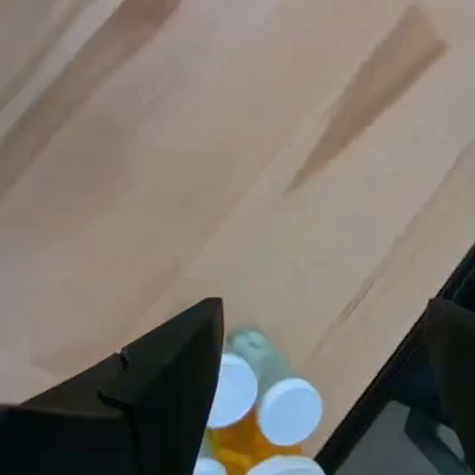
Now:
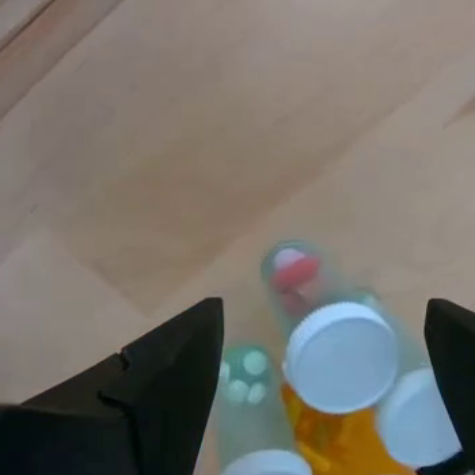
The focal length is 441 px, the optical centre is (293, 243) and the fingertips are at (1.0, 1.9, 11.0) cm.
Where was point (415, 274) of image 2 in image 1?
[284, 307]
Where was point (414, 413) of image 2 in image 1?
[284, 406]
